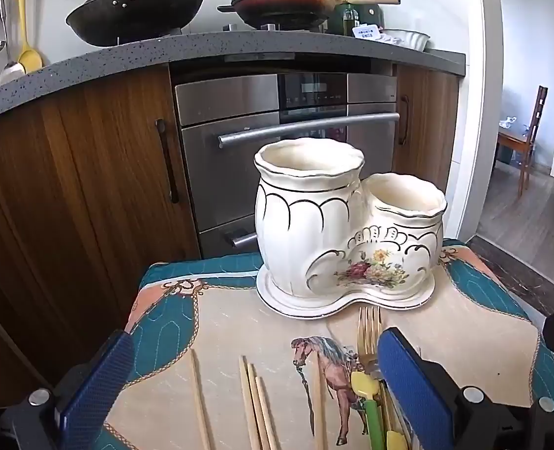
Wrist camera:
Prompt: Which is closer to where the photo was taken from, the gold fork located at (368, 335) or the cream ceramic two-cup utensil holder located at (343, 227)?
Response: The cream ceramic two-cup utensil holder.

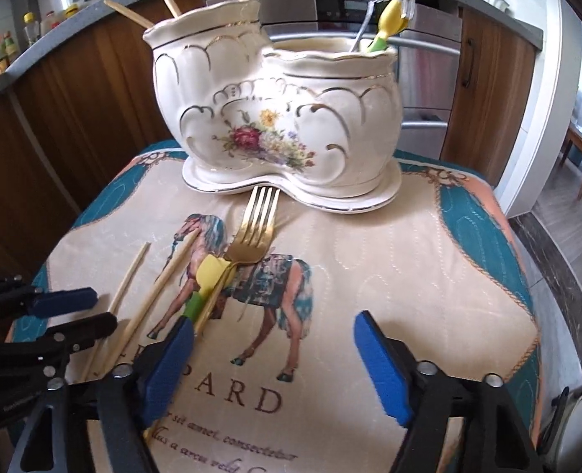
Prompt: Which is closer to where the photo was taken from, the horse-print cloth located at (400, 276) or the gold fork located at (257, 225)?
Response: The horse-print cloth.

